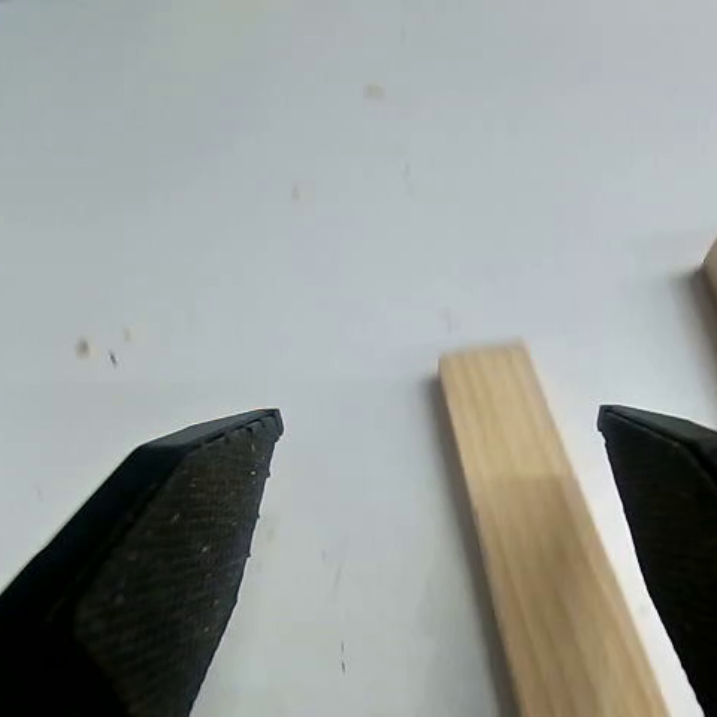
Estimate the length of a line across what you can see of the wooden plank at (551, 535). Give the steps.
True span: about 2.5 cm
Edge pixels: (483, 558), (592, 522)
Apparent span = sqrt((592 - 483)^2 + (558 - 522)^2) = 115 px
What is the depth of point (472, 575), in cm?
9.8
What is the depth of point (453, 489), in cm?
10.9
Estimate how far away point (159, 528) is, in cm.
6.0
